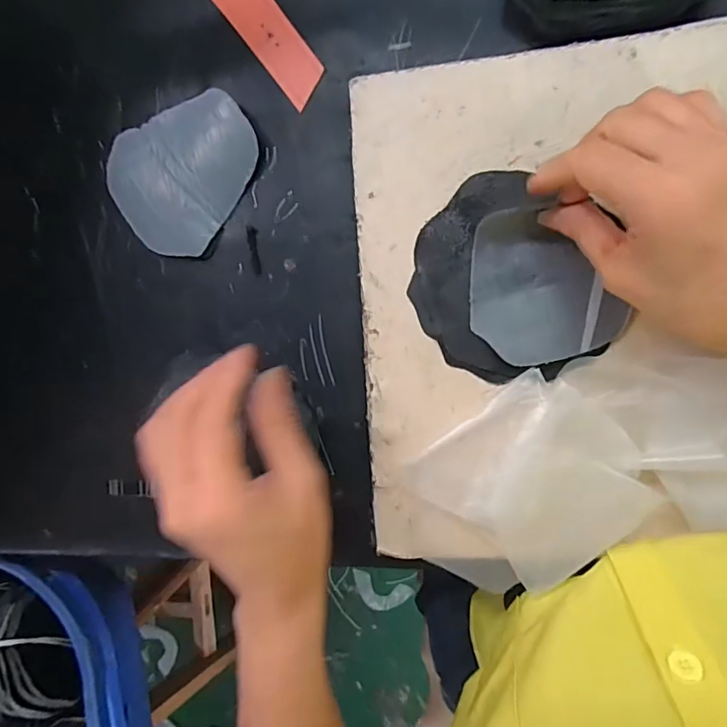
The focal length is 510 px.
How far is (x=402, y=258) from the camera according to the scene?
1.012 feet

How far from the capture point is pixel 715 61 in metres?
0.27

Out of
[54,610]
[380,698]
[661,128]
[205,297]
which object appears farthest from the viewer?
[380,698]

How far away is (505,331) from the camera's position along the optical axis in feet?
0.95

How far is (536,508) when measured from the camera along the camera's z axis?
280mm

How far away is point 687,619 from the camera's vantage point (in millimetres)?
220

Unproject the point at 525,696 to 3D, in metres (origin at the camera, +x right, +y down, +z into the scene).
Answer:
(0.072, 0.148, 0.225)

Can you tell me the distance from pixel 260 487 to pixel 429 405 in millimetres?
120

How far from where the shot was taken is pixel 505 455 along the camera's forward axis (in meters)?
0.28

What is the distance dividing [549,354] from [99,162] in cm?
33.6

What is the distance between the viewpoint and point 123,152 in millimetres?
360

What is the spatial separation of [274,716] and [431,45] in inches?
15.41

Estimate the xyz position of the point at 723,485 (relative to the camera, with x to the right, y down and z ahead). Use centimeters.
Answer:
(19.1, 6.4, 26.8)

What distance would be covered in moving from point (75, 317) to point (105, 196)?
9.2cm

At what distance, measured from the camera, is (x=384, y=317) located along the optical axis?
1.022 ft

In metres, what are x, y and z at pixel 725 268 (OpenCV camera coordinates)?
(0.145, -0.038, 0.202)

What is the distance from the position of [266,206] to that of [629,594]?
308mm

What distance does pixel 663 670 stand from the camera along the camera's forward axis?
0.21 m

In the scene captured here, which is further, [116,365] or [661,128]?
[116,365]

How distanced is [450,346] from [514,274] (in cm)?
5.4

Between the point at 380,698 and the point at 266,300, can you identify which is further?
the point at 380,698

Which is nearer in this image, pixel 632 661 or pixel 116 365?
pixel 632 661

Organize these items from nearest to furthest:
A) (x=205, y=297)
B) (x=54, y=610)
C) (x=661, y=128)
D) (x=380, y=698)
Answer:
1. (x=661, y=128)
2. (x=205, y=297)
3. (x=54, y=610)
4. (x=380, y=698)
